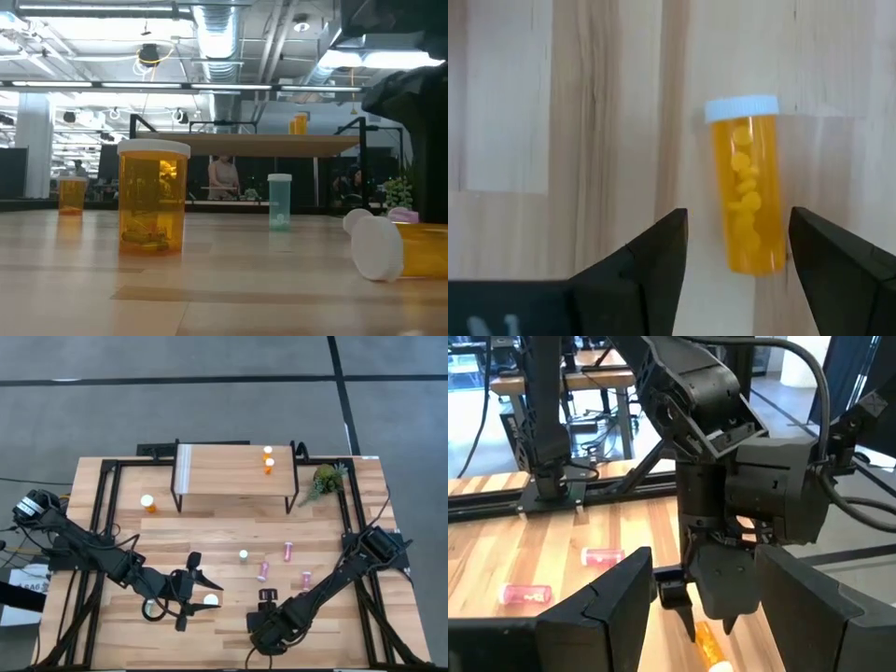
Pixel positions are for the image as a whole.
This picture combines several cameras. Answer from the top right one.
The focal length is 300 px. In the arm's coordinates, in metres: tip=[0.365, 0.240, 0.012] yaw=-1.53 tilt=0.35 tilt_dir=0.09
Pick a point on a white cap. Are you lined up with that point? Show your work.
White cap: at (742, 108)
Where the gripper would land: (741, 219)
Gap right in the picture ≈ 0.000 m
Gap up in the picture ≈ 0.041 m
Picture right, in the arm's axes = (cos(yaw), sin(yaw)) = (cos(-1.53), sin(-1.53)) = (0.041, -0.999)
Picture up, in the arm's axes = (-sin(yaw), cos(yaw)) = (0.999, 0.041)
Move = gap right * picture right + gap up * picture up = 0.000 * (0.041, -0.999) + 0.041 * (0.999, 0.041) = (0.041, 0.002) m
Goal = tip + move = (0.365, 0.240) + (0.041, 0.002) = (0.406, 0.242) m
Distance to move = sqrt(0.041^2 + 0.002^2) = 0.041 m
Lined up (within 0.02 m)? 0.041 >= 0.02, so no
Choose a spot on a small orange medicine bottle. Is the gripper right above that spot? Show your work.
Small orange medicine bottle: at (747, 191)
Where the gripper would land: (741, 219)
Gap right in the picture ≈ 0.001 m
Gap up in the picture ≈ 0.011 m
Picture right, in the arm's axes = (cos(yaw), sin(yaw)) = (cos(-1.53), sin(-1.53)) = (0.041, -0.999)
Picture up, in the arm's axes = (-sin(yaw), cos(yaw)) = (0.999, 0.041)
Move = gap right * picture right + gap up * picture up = 0.001 * (0.041, -0.999) + 0.011 * (0.999, 0.041) = (0.011, -0.001) m
Goal = tip + move = (0.365, 0.240) + (0.011, -0.001) = (0.376, 0.239) m
Distance to move = sqrt(0.011^2 + (-0.001)^2) = 0.011 m
Lined up (within 0.02 m)? 0.011 < 0.02, so yes
